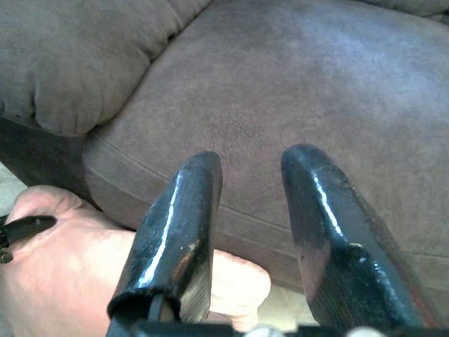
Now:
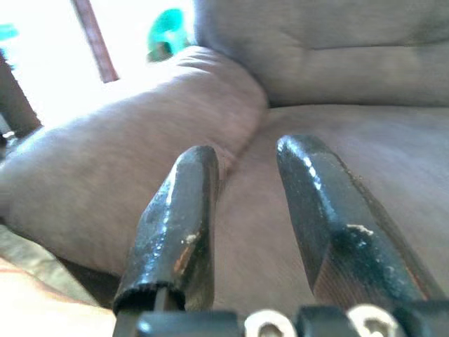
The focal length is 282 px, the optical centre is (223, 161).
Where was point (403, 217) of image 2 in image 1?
[359, 118]
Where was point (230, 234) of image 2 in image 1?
[174, 107]
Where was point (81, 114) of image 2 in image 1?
out of view
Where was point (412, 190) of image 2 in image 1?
[377, 94]
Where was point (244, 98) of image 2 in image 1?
out of view
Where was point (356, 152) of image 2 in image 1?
[331, 45]
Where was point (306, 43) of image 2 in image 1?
out of view
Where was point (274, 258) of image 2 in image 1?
[218, 139]
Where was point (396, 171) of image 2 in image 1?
[366, 73]
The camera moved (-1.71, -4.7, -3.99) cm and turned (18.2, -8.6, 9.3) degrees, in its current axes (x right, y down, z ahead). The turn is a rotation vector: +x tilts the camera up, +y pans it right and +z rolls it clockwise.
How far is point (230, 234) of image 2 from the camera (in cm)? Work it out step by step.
Same point in image 1: (174, 107)
Lens distortion: small
With the camera's turn undone = (174, 107) rotated by (-18.2, 8.6, -9.3) degrees = (217, 202)
Disparity in y = 202 − 234 = -32 px
Pixels from centre = 202 − 161 = 41 px
Depth = (focal length × move down − pixels from centre × move ahead) / disparity = (282 × (-4.7) − 41 × (-3.99)) / (-32) = (-1325.4 − (-163.59)) / (-32) = -1161.81 / (-32) = 36.3 cm
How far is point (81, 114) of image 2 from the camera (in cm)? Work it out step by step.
Same point in image 1: out of view, so can't triangulate
Depth ≈ 41.1 cm
